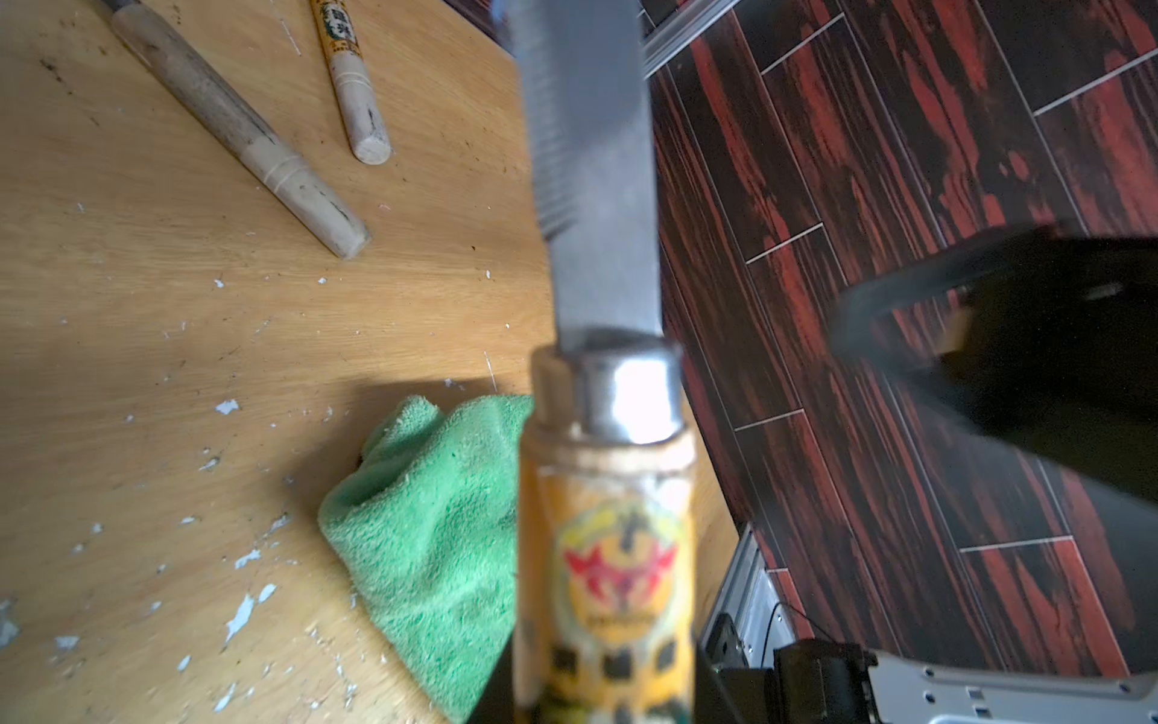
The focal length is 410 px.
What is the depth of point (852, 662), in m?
0.307
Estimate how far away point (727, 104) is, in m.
0.610
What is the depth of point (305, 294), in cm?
22.5
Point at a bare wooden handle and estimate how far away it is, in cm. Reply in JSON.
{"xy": [178, 66], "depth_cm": 19.6}
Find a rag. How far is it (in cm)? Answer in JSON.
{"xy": [416, 521], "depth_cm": 18.1}
